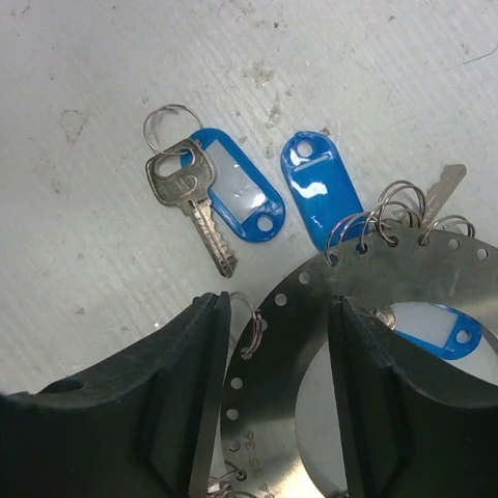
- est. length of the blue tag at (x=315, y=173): 3.8 centimetres
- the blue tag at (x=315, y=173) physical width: 2.2 centimetres
